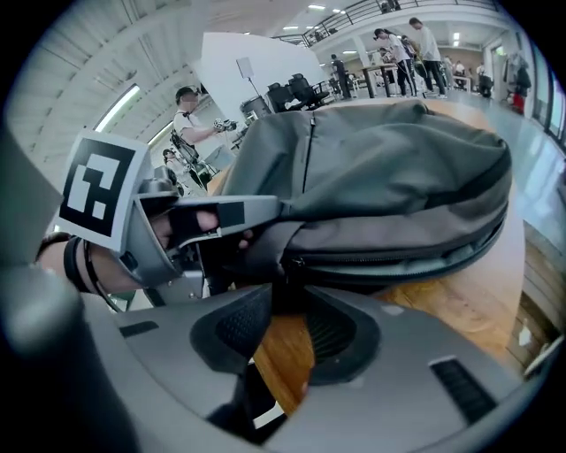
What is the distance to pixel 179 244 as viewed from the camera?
100 mm

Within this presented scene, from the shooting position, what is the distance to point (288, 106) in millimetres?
2363

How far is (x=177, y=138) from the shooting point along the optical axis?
1.085 metres

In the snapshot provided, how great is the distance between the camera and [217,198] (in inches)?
4.14

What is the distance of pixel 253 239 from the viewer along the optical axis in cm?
16.3

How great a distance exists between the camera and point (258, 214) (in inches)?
5.24

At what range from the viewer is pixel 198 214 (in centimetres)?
10.3

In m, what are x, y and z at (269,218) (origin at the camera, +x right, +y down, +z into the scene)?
(-0.018, -0.005, 0.145)

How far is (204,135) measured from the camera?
3.772 ft
